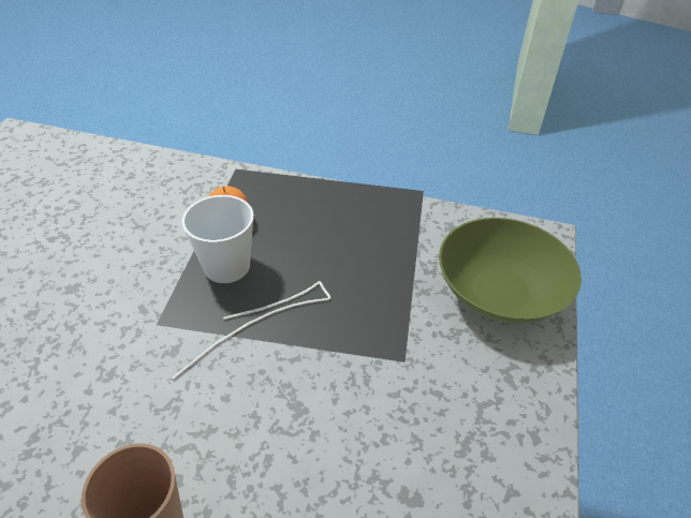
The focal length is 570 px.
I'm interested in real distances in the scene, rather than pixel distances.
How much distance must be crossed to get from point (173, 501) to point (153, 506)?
101 mm

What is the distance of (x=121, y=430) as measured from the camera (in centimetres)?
62.5

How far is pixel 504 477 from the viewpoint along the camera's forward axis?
1.954ft

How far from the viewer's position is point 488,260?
0.805m

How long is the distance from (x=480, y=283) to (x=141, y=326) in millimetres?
451

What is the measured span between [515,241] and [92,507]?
60.2 centimetres

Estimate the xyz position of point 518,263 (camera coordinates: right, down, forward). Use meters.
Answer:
(0.244, 0.006, 0.799)

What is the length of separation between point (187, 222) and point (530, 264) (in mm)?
470

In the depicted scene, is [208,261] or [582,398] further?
[582,398]

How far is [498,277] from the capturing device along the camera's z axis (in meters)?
0.788

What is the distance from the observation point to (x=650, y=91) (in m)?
2.493

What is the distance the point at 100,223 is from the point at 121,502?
46.4cm

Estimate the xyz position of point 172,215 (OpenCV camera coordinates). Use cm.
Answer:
(-26.7, -6.8, 87.3)

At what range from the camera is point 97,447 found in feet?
2.003

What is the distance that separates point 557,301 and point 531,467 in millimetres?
220

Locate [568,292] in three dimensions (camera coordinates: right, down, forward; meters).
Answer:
(0.284, 0.042, 0.726)

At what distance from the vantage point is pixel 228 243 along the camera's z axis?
0.711 meters

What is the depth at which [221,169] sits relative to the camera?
0.955m

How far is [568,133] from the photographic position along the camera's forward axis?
88.49 inches
